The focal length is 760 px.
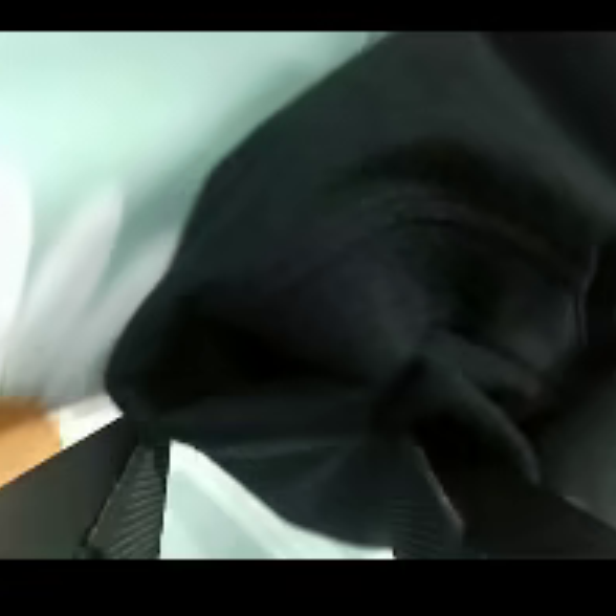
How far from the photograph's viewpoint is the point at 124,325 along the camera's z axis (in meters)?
0.16

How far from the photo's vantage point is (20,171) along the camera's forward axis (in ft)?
0.42

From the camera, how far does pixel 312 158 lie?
174 millimetres

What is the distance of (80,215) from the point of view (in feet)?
0.46

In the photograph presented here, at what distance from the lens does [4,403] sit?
14.7 cm

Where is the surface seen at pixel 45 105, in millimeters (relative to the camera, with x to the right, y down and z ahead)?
(-44, -34, 125)

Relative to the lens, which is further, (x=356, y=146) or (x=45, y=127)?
(x=356, y=146)

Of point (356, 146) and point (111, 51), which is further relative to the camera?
point (356, 146)

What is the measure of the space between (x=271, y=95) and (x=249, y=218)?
0.03 metres

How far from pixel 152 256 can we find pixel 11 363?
0.117ft

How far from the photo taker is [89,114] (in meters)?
0.13

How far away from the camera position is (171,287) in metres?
0.17

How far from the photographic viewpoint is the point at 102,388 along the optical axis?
165 mm

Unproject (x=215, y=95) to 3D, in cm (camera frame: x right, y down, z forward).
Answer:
(-1.9, -4.2, 15.0)

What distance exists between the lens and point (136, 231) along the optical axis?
15.2cm

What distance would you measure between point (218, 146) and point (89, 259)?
3.6 cm

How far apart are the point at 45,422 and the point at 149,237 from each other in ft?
0.15

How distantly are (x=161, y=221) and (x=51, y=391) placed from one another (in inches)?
1.65

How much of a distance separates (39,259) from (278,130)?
6.1 centimetres

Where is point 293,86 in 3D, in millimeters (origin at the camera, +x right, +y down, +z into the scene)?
(-3, -48, 165)
